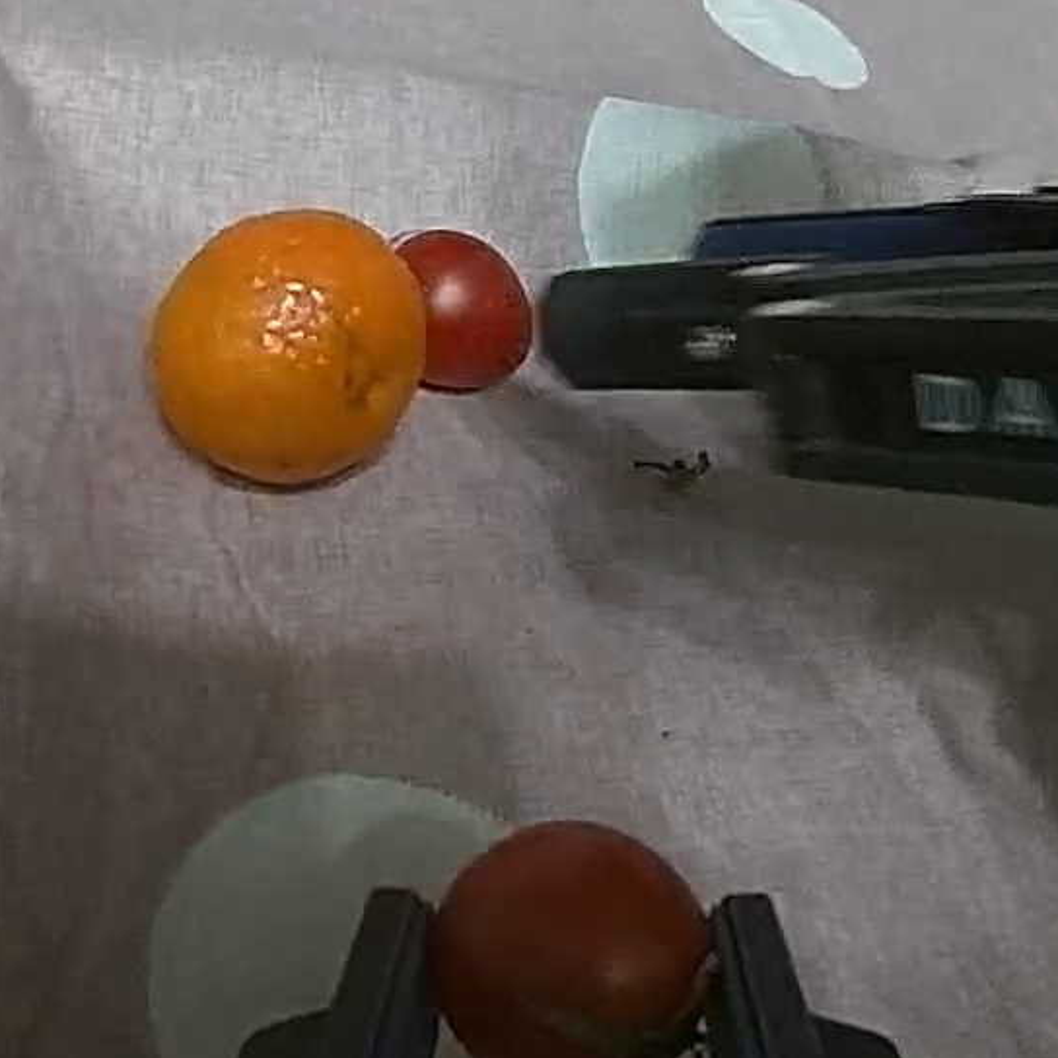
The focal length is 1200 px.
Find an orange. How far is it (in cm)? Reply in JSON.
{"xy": [284, 345], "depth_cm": 16.2}
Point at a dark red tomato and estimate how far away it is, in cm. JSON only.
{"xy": [467, 284], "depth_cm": 19.8}
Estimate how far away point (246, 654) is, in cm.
16.8
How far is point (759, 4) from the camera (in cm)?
38.9
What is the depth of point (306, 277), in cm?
16.3
